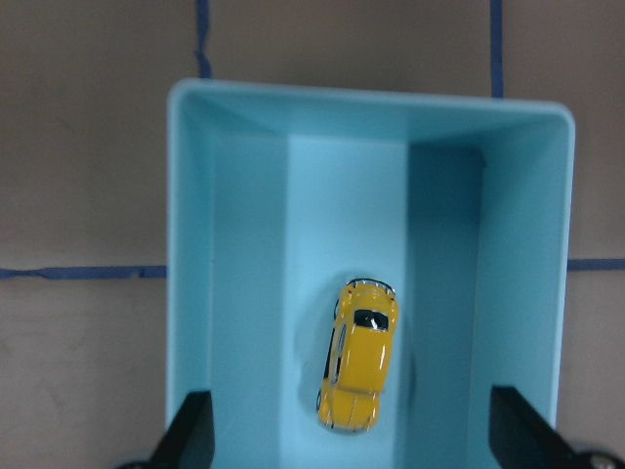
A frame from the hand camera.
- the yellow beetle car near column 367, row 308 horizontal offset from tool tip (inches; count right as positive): +1.1
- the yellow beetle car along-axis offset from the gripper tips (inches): 7.0
